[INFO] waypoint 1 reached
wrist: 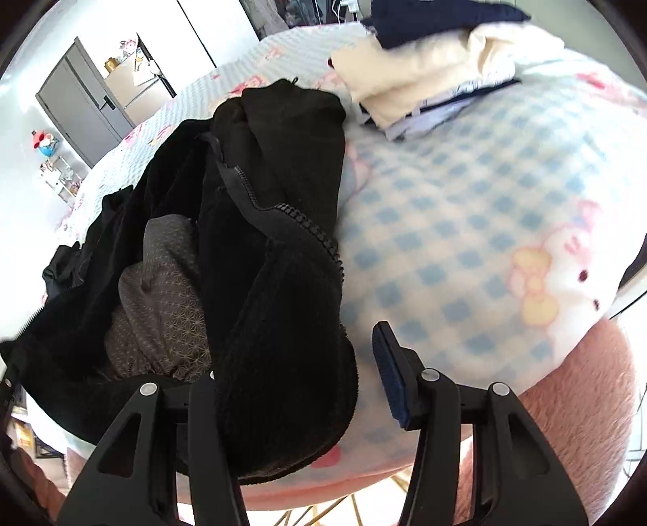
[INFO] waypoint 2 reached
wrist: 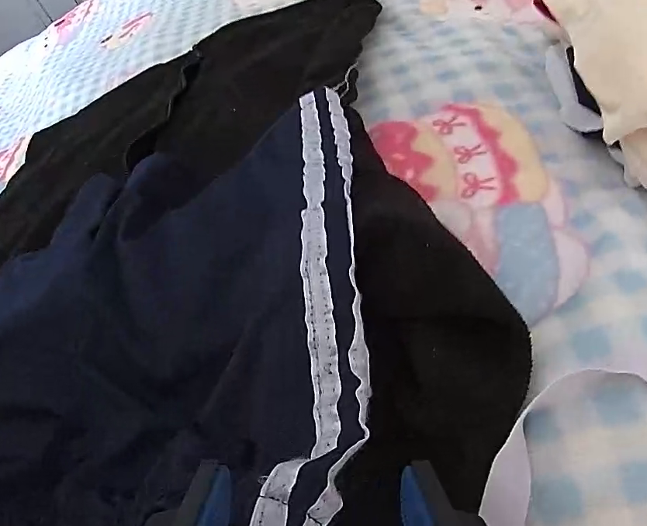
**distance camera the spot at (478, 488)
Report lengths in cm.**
Roughly 14.9 centimeters.

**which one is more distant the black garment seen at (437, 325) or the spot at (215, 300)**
The spot at (215, 300).

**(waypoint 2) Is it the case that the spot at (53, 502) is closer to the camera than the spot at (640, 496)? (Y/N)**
N.

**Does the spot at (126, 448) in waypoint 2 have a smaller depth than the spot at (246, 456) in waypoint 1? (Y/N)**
N.

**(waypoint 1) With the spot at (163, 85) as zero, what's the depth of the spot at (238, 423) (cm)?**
Roughly -122.8 centimeters.

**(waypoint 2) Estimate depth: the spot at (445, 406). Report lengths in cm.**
Roughly 16.2 centimeters.

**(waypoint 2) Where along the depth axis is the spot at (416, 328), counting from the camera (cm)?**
Roughly 17.7 centimeters.

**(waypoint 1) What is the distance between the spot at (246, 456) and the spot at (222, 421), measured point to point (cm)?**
Roughly 1.2 centimeters.

